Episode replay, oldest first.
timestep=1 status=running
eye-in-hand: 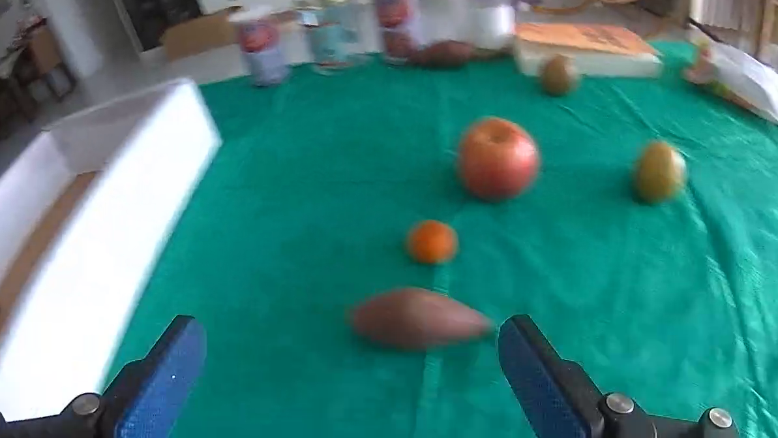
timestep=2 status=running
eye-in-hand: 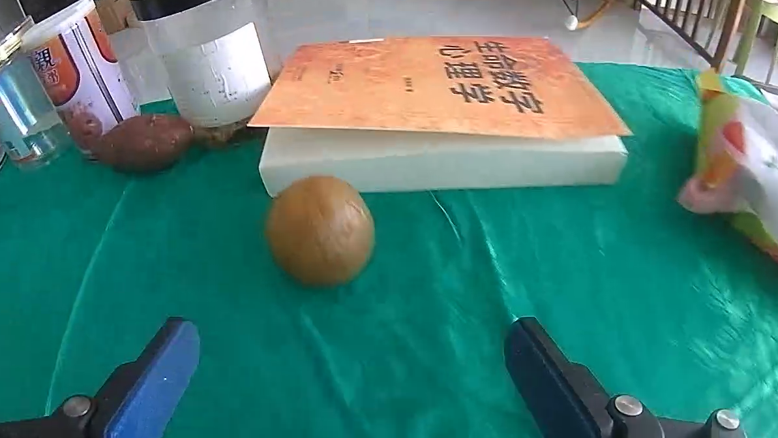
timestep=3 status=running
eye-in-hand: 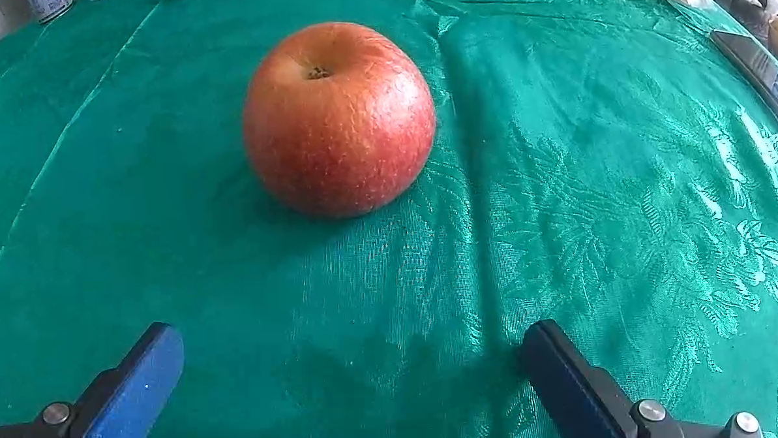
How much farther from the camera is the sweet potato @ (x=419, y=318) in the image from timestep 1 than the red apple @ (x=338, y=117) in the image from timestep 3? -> 12.1 centimeters
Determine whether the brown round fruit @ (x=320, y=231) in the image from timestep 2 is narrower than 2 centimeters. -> no
